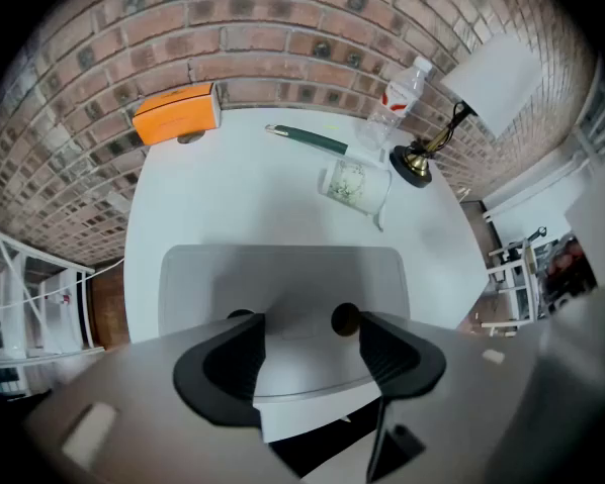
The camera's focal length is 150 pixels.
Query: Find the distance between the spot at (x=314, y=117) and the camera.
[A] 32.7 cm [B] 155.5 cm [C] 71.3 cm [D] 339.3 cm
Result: A
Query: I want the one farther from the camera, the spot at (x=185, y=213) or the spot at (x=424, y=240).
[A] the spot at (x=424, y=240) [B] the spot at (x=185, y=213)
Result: A
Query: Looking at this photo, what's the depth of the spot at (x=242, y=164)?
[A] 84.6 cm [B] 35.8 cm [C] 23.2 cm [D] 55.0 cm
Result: C
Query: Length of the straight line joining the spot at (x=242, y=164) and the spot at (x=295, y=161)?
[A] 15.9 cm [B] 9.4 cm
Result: B
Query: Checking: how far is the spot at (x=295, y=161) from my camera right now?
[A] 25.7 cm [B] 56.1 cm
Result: A
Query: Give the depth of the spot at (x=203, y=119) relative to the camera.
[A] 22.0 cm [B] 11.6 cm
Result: A
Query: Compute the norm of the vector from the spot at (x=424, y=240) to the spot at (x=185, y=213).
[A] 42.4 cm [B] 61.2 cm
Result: A
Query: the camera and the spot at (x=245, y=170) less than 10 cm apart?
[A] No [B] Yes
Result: A
